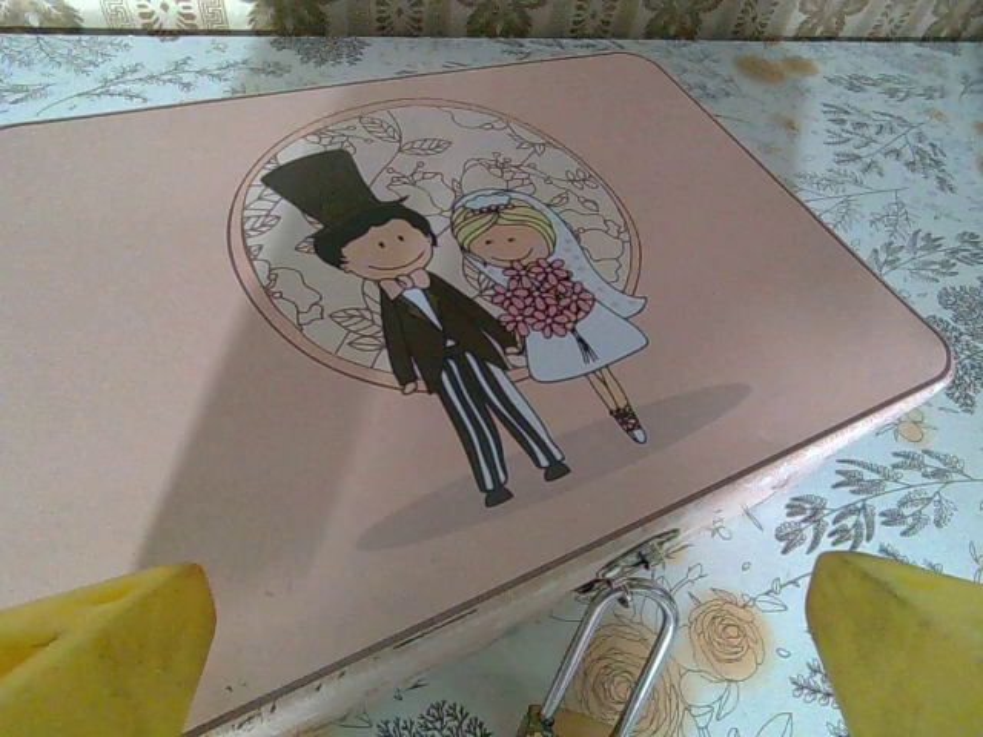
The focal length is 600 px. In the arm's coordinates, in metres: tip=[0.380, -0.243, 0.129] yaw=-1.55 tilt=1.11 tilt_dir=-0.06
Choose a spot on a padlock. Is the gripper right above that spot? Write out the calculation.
Padlock: pixel (622, 653)
Spot straight below the gripper: (483, 632)
Error right in the picture ≈ 0.057 m
Error up in the picture ≈ 0.016 m, after correcting for the viewing angle (in raw pixels, the point is below the landing spot)
Picture right, in the arm's axes = (cos(yaw), sin(yaw)) = (cos(-1.55), sin(-1.55)) = (0.021, -1.000)
Picture up, in the arm's axes = (-sin(yaw), cos(yaw)) = (1.000, 0.021)
Move = error right * picture right + error up * picture up = 0.057 * (0.021, -1.000) + 0.016 * (1.000, 0.021) = (0.017, -0.057) m
New position = tip + move = (0.380, -0.243) + (0.017, -0.057) = (0.397, -0.300) m
Length of the move = sqrt(0.017^2 + (-0.057)^2) = 0.059 m
Lined up (within 0.02 m)? 0.059 >= 0.02, so no
